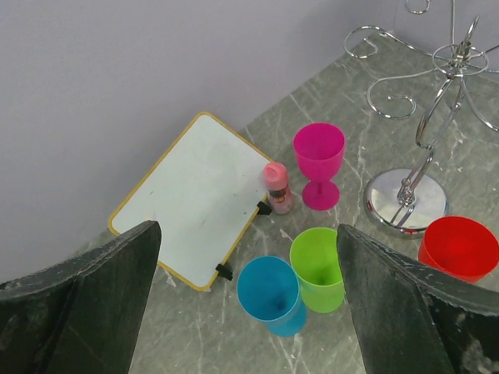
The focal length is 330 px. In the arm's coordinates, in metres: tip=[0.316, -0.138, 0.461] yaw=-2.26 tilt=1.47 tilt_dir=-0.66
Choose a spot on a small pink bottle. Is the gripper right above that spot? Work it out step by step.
Small pink bottle: at (274, 172)
Spot straight below the gripper: (312, 358)
Error right in the image ≈ -0.032 m
Error up in the image ≈ 0.269 m
Image right, in the arm's axes = (cos(yaw), sin(yaw)) = (cos(-2.26), sin(-2.26)) = (-0.636, -0.772)
Image up, in the arm's axes = (-sin(yaw), cos(yaw)) = (0.772, -0.636)
Move = error right × image right + error up × image up = -0.032 × (-0.636, -0.772) + 0.269 × (0.772, -0.636) = (0.228, -0.146) m
Goal = tip + move = (0.316, -0.138) + (0.228, -0.146) = (0.544, -0.284) m
Length of the move = √(0.228² + (-0.146)²) = 0.271 m
Lined up (within 0.02 m)? 0.271 ≥ 0.02, so no
